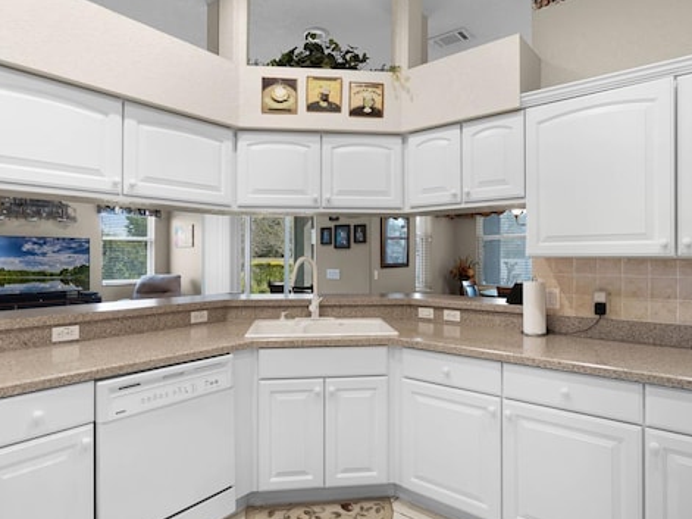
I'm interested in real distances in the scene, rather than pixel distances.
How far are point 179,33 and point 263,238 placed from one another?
341 cm

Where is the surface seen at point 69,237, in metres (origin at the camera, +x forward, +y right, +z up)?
(6.71, -4.02, 0.33)

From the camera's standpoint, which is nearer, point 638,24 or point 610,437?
point 610,437

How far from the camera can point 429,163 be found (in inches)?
104

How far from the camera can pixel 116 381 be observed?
1.77 m

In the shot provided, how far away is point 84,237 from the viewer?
22.5ft

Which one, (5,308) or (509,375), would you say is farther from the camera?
(5,308)

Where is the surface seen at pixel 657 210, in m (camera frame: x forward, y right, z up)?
(1.91, 1.32, 0.21)

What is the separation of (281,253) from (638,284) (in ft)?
15.7

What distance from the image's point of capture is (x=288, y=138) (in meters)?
2.70

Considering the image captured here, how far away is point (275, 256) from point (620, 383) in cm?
516

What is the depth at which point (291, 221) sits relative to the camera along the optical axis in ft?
20.7

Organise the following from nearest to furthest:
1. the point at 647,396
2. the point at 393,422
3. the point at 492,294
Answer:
1. the point at 647,396
2. the point at 393,422
3. the point at 492,294

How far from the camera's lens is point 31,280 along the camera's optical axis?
6.32m

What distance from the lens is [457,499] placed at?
217cm

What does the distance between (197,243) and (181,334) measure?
500cm

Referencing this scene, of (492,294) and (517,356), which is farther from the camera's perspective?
(492,294)

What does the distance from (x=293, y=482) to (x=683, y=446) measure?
1.67m

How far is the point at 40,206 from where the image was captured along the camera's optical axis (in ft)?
21.1

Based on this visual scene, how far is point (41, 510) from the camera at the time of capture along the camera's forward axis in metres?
1.59

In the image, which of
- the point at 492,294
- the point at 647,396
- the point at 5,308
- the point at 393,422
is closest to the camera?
the point at 647,396

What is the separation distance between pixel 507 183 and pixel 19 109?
87.8 inches

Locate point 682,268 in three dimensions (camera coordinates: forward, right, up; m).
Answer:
(2.09, 1.56, -0.04)
